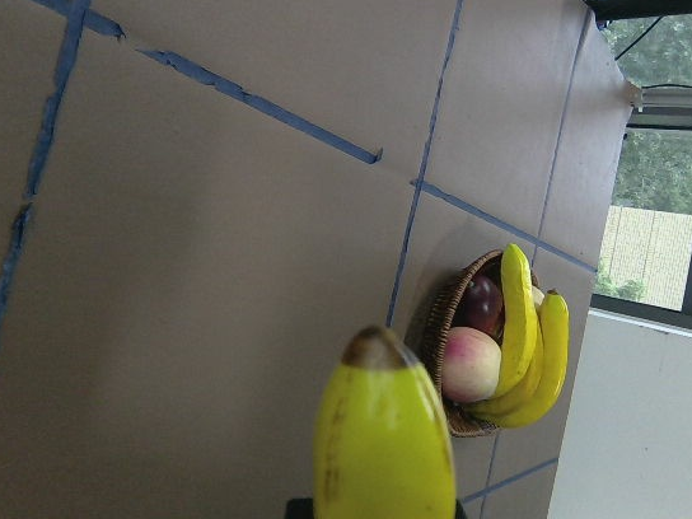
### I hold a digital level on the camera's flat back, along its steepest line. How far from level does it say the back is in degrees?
54

